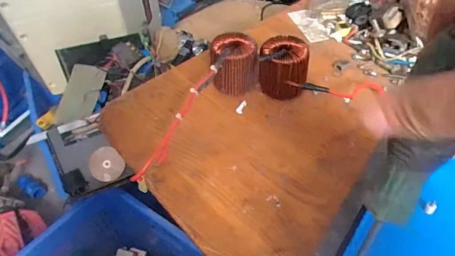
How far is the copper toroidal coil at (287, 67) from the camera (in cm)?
46.1
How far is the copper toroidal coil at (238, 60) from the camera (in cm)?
47.4
